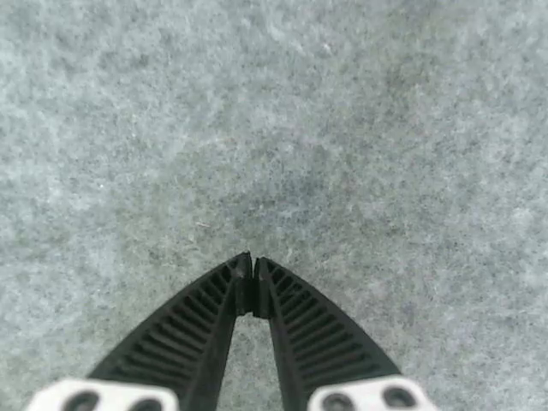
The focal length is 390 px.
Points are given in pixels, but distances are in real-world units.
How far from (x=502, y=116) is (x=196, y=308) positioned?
131mm

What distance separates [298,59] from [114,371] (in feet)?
0.359

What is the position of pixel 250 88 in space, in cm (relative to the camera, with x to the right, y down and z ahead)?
(-0.7, -3.9, 13.5)

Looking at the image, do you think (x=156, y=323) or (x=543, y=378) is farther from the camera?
(x=543, y=378)

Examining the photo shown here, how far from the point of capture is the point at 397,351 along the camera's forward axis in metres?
0.149

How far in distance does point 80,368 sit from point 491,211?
0.524ft

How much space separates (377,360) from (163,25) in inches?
4.69

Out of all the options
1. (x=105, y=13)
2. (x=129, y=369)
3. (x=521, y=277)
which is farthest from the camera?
(x=521, y=277)

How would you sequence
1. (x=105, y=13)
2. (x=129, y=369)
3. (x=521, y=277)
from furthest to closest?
(x=521, y=277)
(x=105, y=13)
(x=129, y=369)

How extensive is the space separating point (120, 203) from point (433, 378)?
134mm

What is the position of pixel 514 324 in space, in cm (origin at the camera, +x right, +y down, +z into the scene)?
(9.6, 4.9, 15.4)

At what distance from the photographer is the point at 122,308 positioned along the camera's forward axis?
13.3 centimetres

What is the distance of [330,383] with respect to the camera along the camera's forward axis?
7.8cm

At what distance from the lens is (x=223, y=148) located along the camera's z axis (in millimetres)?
135

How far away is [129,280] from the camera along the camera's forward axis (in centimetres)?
13.3

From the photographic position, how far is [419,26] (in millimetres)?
140

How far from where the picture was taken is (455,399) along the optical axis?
15.3 centimetres

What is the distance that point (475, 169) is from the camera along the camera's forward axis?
14.8cm

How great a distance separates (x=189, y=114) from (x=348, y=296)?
3.42 inches

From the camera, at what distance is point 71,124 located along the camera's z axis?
129 millimetres

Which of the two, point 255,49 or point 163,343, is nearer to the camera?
point 163,343

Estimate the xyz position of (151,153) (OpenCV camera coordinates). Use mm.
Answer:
(-40, -16, 132)
